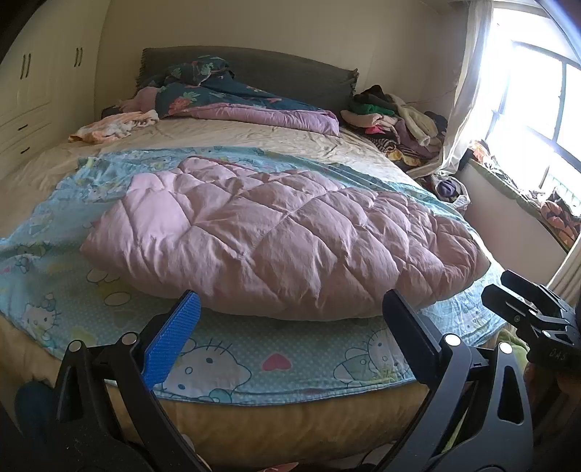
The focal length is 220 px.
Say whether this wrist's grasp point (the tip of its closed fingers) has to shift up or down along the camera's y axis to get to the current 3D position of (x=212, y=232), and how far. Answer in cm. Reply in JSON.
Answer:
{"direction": "up", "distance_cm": 3.4}

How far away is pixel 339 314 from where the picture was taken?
0.741 feet

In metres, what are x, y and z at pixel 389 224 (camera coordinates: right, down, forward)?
(0.138, -0.010, 0.288)

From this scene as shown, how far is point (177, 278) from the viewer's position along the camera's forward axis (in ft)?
0.546

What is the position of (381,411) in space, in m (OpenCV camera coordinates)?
(0.103, 0.202, 0.175)

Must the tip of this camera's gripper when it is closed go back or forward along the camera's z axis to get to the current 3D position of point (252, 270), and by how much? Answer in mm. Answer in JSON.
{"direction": "forward", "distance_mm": 60}

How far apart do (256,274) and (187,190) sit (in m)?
0.161

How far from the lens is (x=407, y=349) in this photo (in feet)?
0.245

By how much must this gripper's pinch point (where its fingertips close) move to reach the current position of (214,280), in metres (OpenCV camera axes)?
(-0.064, 0.007, 0.049)

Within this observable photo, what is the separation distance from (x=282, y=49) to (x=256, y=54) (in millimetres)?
296

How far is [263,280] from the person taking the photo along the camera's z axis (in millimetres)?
191

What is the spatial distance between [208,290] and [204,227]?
6.4cm

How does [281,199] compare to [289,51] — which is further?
[289,51]

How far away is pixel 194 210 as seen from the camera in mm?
238

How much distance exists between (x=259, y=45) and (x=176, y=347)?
95.65 inches

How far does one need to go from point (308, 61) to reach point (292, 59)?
16.6cm

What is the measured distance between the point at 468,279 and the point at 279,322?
0.283m

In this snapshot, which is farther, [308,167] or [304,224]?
[308,167]

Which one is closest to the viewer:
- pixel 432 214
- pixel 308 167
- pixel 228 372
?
pixel 228 372

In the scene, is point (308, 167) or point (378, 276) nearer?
point (378, 276)

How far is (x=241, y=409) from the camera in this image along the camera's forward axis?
162mm

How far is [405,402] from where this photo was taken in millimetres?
182

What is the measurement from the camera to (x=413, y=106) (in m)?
2.050

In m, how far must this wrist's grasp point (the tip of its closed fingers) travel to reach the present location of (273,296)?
0.068

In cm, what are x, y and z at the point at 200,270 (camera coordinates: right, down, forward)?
(-7.5, 3.3, 17.5)

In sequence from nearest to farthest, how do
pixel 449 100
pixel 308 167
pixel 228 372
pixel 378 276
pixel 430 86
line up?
pixel 228 372 → pixel 378 276 → pixel 308 167 → pixel 449 100 → pixel 430 86

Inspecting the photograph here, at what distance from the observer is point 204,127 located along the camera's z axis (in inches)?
38.00
